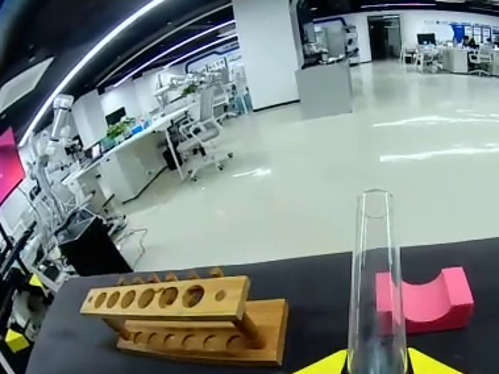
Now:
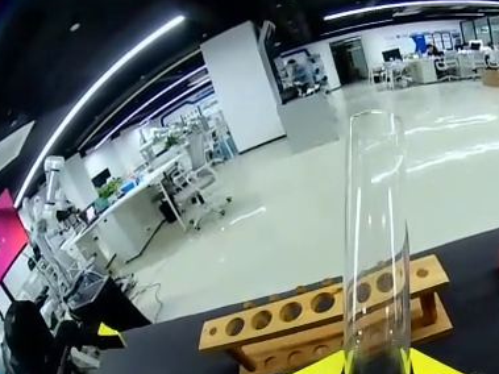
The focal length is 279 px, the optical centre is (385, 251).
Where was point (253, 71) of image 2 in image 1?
[281, 32]
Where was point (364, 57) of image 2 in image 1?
[399, 36]
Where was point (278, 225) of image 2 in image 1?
[269, 189]
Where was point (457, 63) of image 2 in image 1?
[491, 60]
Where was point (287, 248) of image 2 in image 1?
[271, 214]
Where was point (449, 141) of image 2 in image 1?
[462, 135]
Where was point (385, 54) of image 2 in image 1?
[419, 37]
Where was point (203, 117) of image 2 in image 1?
[226, 70]
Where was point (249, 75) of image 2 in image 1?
[276, 35]
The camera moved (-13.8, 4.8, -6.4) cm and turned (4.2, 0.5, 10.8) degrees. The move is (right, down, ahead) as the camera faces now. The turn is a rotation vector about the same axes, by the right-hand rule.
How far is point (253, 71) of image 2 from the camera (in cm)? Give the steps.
Same point in image 1: (281, 32)
Lens distortion: too large to triangulate
Estimated depth ≈ 354.8 cm
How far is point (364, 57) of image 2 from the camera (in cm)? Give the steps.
Same point in image 1: (399, 36)
Lens distortion: too large to triangulate
Estimated depth ≈ 540.8 cm
